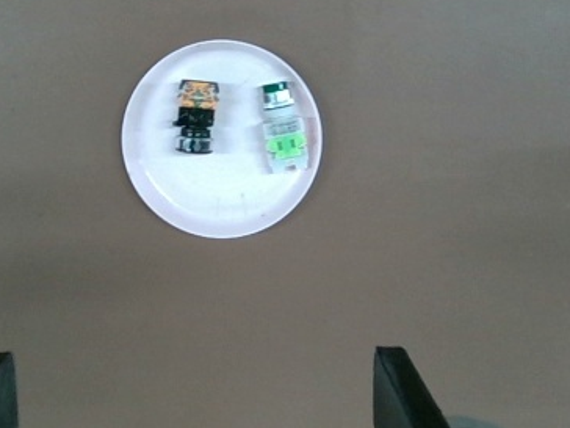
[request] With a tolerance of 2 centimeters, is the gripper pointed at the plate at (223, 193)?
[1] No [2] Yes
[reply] [1] No
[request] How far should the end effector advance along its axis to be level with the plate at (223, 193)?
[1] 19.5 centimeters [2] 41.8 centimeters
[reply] [2] 41.8 centimeters
